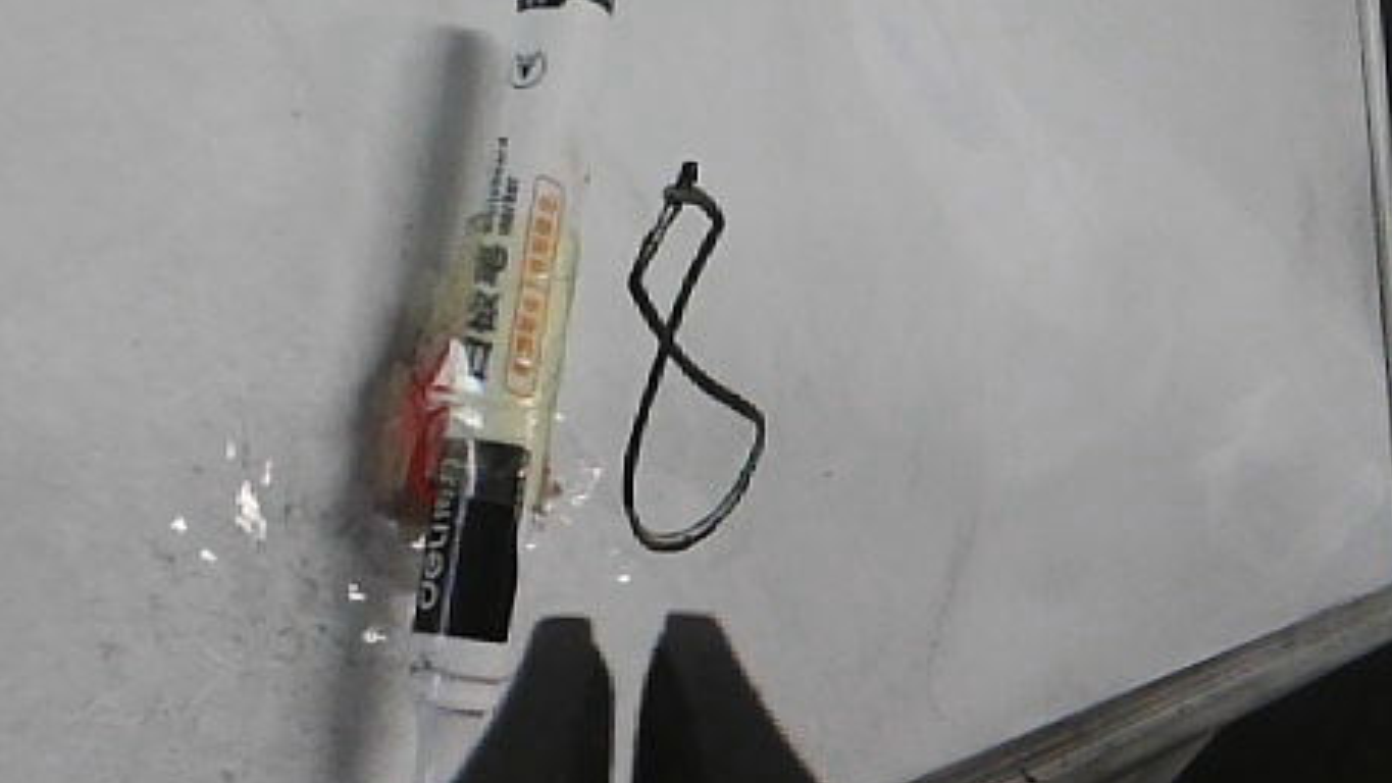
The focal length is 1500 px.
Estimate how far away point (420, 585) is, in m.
0.216
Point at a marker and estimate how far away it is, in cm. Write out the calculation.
Pixel: (494, 386)
Endpoints: (434, 373), (555, 392)
Apparent size = √((555 - 434)² + (392 - 373)²) = 122 px
Physical size ≈ 1.8 cm
Depth = focal length × physical size / apparent size = 1500 × 1.8 / 122 = 22.1 cm
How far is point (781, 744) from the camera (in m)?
0.093
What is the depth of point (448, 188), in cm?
24.7
